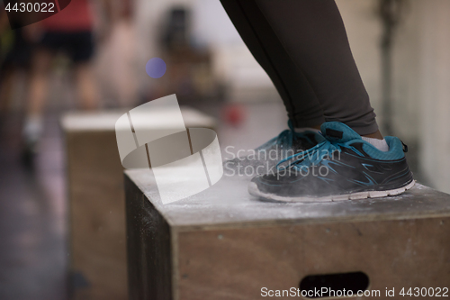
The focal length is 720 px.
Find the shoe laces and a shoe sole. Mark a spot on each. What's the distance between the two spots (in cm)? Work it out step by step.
Shoe laces: at (315, 154), depth ~ 117.7 cm
Shoe sole: at (331, 198), depth ~ 115.5 cm
Offset across the image ~ 7.4 cm
Depth offset = 117.7 - 115.5 = 2.2 cm
Total distance = sqrt(offset across the image**2 + depth offset**2) = sqrt(7.4**2 + 2.2**2) = 7.7 cm
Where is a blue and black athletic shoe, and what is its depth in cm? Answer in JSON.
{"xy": [337, 170], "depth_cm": 115.7}
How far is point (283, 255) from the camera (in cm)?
105.0
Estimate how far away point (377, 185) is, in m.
1.178
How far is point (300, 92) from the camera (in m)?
1.307
